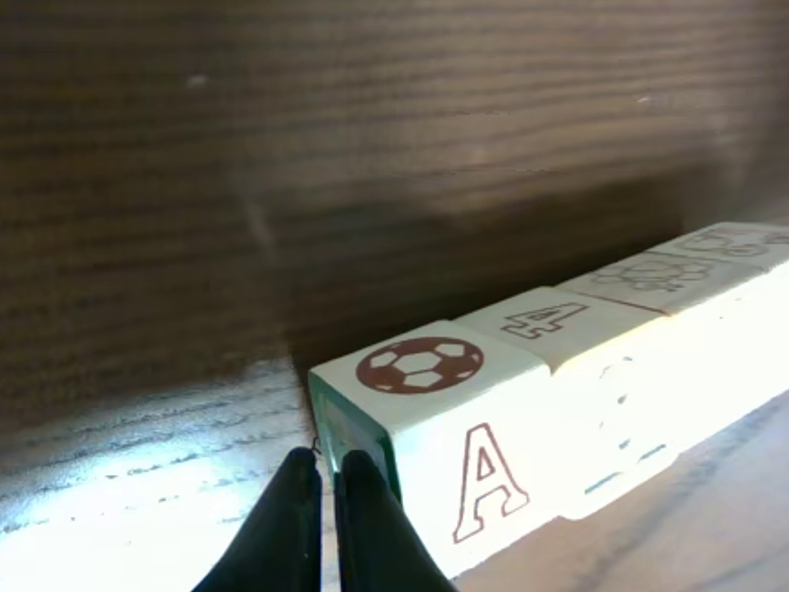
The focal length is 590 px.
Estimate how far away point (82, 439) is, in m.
0.101
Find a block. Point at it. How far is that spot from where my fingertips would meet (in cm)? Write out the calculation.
Where the fingertips would meet: at (324, 480), depth ≈ 9.5 cm
Block: at (441, 399), depth ≈ 8.8 cm
Ahead = object depth - fingertip depth = 8.8 - 9.5 = -0.7 cm
Right of the fingertips ≈ 1.7 cm
Down from the fingertips ≈ -1.5 cm
Distance = √(ahead² + right² + down²) = √((-0.7)² + 1.7² + (-1.5)²) = 2.4 cm
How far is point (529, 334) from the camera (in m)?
0.105
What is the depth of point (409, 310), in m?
0.125
